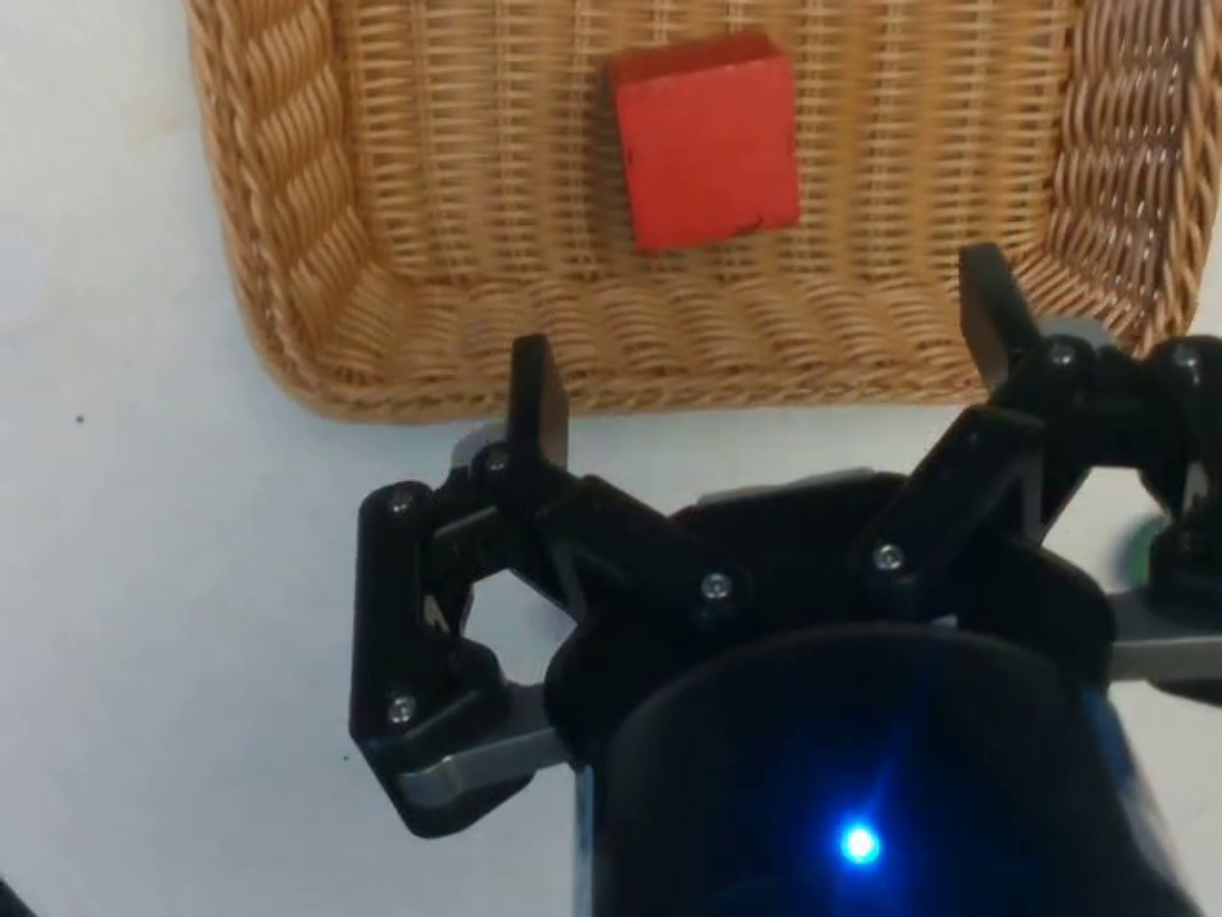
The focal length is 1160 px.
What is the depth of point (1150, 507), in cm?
47.9
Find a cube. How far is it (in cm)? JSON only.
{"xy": [705, 138], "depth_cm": 33.7}
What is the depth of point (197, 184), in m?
0.398
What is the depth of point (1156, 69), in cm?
35.8
